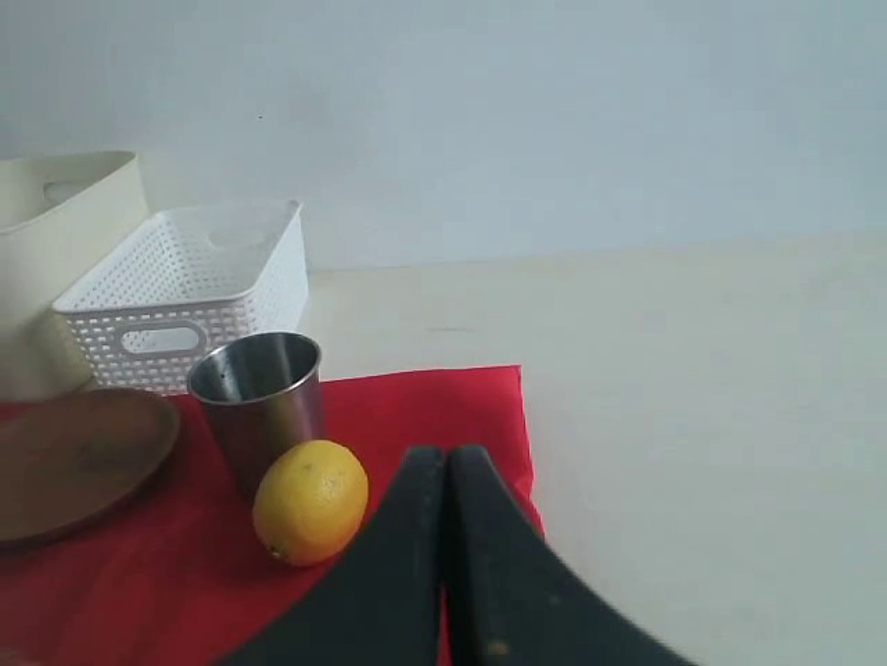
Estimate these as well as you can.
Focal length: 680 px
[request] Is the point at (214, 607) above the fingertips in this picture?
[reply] No.
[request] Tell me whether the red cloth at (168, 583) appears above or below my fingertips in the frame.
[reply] Below.
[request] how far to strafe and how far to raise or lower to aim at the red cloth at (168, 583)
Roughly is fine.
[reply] Left 6 in, down 7 in.
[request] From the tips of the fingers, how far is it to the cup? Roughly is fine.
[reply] 14 in.
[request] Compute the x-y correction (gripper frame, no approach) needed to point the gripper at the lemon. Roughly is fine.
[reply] Left 3 in, down 5 in.
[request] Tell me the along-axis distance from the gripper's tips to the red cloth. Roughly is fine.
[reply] 7 in.
